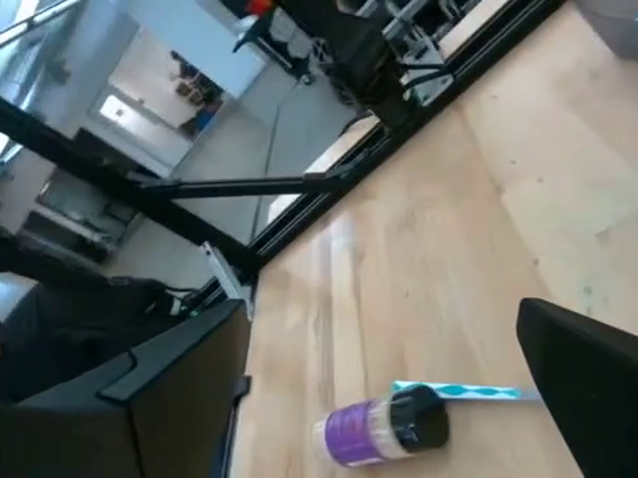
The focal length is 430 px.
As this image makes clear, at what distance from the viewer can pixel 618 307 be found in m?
0.27

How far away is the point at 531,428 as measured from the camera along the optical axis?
0.883 ft

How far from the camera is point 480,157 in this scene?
0.45 m

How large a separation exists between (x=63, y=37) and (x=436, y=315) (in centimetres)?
540.1

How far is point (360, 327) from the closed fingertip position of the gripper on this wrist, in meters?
0.36

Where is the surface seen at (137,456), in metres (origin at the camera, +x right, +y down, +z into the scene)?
(-0.026, 0.031, 0.062)

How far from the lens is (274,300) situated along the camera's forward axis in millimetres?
659

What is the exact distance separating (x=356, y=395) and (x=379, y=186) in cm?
29.0

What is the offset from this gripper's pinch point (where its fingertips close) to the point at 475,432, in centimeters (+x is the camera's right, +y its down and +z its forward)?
(9.5, 11.8, 19.0)

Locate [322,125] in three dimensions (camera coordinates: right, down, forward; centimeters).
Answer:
(3.1, -87.9, 334.3)

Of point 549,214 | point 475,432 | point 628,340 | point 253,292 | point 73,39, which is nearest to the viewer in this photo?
point 628,340

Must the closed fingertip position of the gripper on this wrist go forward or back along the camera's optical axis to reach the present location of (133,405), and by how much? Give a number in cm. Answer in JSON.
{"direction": "back", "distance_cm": 4.8}

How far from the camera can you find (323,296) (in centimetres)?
55.5

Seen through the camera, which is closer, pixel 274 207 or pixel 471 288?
pixel 471 288

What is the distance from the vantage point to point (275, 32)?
8.232ft

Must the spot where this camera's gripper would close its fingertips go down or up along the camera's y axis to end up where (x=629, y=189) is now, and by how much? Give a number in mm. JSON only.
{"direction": "up", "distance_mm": 56}

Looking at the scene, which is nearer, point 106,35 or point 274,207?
point 274,207

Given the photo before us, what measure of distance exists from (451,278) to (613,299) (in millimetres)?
143

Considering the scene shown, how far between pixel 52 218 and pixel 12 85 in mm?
1391

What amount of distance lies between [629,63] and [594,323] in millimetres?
390

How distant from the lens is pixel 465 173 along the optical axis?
0.46m

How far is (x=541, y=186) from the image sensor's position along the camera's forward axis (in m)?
0.37

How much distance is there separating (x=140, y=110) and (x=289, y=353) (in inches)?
201.58

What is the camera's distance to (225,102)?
198.53 inches

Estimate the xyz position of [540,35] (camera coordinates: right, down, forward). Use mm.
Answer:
(256, -236, 483)

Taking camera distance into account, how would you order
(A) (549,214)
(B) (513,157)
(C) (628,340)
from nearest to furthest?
(C) (628,340), (A) (549,214), (B) (513,157)

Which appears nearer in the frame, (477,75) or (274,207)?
(477,75)
